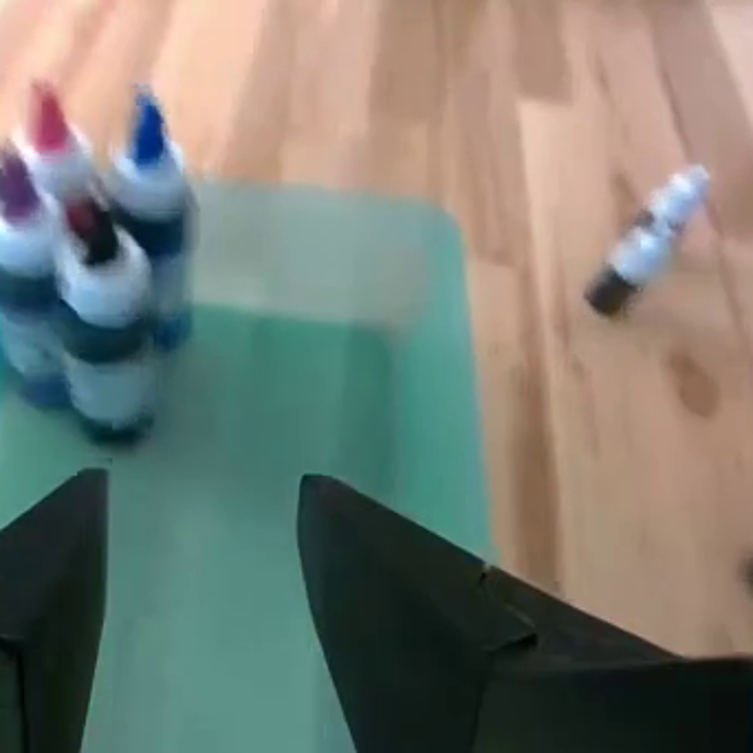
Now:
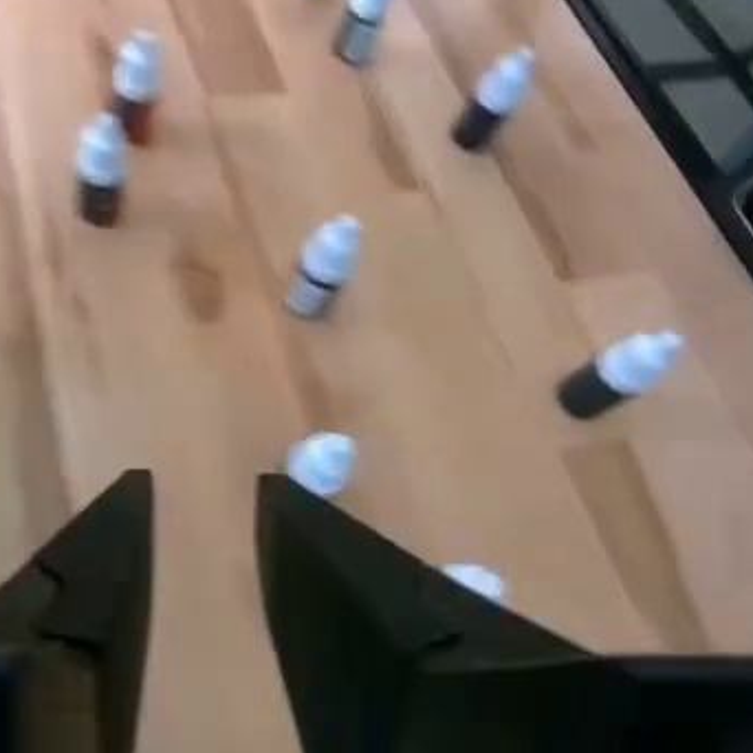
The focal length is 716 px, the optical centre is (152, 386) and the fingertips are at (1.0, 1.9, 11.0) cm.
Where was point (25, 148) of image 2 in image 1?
[545, 242]
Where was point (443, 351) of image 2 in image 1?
out of view
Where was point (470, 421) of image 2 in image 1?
out of view
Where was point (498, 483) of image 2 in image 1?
out of view
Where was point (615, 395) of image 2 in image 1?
out of view
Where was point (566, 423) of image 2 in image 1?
out of view
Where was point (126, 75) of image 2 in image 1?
[665, 203]
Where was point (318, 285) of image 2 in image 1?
out of view
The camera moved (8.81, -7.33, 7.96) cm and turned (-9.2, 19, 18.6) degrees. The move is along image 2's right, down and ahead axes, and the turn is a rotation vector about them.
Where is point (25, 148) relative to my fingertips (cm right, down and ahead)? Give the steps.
In image 1: (545, 242)
Lens distortion: small
With the camera's turn undone = (545, 242) rotated by (9.2, -19, -18.6) degrees = (213, 63)
Parallax in x = 213 - 25 = 188 px
Pixels from centre = 213 - 152 = 61 px
Depth = (focal length * move right - pixels from centre * move ahead) / parallax = (716 * 8.81 - 61 * 7.96) / 188 = (6307.96 - 485.56) / 188 = 5822.4 / 188 = 31.0 cm
Right of the camera = (x - centre x) * depth / focal length = (25 - 152) * 31.0 / 716 = -5.5 cm
Down from the camera = (y - centre y) * depth / focal length = (148 - 386) * 31.0 / 716 = -10.3 cm
Offset = (right, down, depth) - fingertips = (-5.5, -10.3, 31.0) - (1.0, 1.9, 11.0) = (-6.5, -12.2, 20.0) cm
Between the fingers? no
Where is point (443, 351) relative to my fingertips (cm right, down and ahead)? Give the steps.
In image 1: out of view, so can't triangulate
Estimated depth ≈ 28.0 cm
Right of the camera = (x - centre x) * depth / focal length = (443 - 152) * 28.0 / 716 = 11.4 cm
Down from the camera = (y - centre y) * depth / focal length = (351 - 386) * 28.0 / 716 = -1.4 cm
Offset = (right, down, depth) - fingertips = (11.4, -1.4, 28.0) - (1.0, 1.9, 11.0) = (10.4, -3.3, 17.0) cm
Between the fingers? no
